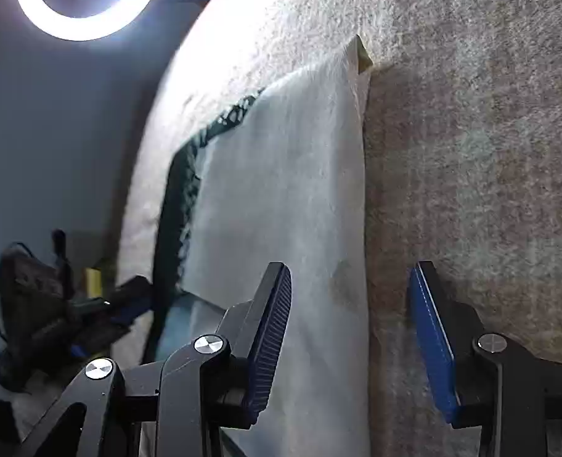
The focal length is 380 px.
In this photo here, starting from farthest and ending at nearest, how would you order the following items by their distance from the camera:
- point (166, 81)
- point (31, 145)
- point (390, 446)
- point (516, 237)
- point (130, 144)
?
1. point (130, 144)
2. point (31, 145)
3. point (166, 81)
4. point (390, 446)
5. point (516, 237)

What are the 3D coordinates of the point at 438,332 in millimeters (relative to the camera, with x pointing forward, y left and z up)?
(83, -36, -26)

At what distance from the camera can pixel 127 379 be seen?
82mm

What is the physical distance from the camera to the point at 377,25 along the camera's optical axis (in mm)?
156

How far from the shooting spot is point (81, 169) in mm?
2381

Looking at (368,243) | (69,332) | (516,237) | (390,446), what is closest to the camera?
(516,237)

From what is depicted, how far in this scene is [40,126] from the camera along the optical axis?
2.168m

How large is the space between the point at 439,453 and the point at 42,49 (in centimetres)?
297.5

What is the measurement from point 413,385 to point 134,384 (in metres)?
0.082

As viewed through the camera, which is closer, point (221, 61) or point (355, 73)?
point (355, 73)

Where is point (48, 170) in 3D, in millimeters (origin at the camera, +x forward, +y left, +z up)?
(2229, 1605, 325)

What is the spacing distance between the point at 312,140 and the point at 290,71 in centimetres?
7.9

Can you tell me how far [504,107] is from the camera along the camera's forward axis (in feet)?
0.323

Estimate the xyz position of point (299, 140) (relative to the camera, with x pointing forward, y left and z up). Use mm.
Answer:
(169, -8, 39)

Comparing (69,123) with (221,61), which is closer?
(221,61)

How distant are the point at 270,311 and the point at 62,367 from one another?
29.7cm

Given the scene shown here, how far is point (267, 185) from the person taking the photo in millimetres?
186

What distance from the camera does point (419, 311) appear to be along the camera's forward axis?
10.1 centimetres

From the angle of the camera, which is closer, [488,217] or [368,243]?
[488,217]

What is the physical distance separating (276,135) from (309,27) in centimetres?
8.3

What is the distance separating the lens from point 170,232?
1.019 feet

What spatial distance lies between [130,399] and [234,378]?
2.5 cm

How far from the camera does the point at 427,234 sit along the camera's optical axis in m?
0.117
